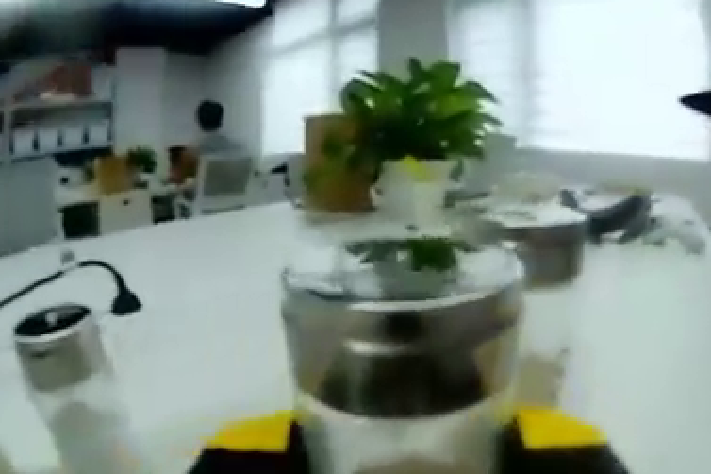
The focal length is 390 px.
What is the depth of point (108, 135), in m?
3.565
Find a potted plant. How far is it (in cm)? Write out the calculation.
Pixel: (419, 121)
Endpoints: (375, 180), (448, 63)
Apparent size = √((448 - 375)² + (180 - 63)²) = 138 px
Physical size ≈ 31.8 cm
Distance from the camera = focal length × physical size / apparent size = 390 × 31.8 / 138 = 89.9 cm
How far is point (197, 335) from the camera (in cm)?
30.7
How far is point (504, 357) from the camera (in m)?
0.081
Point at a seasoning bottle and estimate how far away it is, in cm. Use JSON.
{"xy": [97, 408], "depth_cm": 11.5}
